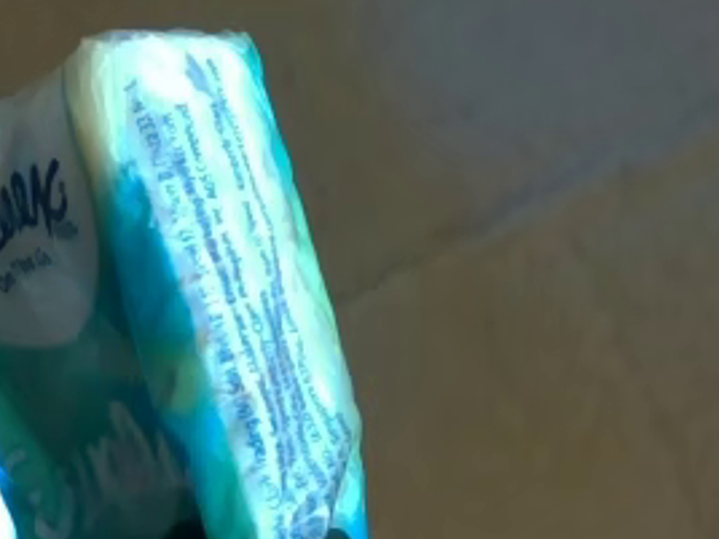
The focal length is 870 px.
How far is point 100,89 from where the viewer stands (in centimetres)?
7.6

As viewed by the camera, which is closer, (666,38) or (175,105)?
(175,105)

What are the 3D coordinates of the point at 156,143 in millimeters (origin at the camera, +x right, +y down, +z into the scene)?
(-19, -12, 79)

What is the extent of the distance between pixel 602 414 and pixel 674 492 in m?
0.032

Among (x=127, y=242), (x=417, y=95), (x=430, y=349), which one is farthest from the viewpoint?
(x=430, y=349)

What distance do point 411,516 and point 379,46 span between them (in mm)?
154

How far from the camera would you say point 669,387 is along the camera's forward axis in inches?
9.57

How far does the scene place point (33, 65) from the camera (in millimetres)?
257

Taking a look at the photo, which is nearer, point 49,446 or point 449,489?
point 49,446

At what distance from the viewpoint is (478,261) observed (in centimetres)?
24.3

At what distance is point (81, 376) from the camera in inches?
3.37

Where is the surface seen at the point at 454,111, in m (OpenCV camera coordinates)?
(0.024, -0.041, 0.226)

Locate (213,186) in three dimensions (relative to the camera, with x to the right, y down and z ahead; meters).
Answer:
(-0.014, -0.008, 0.084)

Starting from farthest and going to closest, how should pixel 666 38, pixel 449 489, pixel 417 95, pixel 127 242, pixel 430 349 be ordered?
pixel 449 489 → pixel 430 349 → pixel 417 95 → pixel 666 38 → pixel 127 242

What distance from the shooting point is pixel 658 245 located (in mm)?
226

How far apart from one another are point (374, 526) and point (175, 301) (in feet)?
0.771

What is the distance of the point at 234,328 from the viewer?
8.2 cm

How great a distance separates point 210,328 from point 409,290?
0.176 m

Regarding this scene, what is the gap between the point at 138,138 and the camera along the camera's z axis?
78 millimetres

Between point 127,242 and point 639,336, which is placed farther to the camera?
point 639,336

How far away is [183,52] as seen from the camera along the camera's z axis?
0.279ft

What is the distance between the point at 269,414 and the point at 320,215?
169 millimetres

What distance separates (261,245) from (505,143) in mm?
148
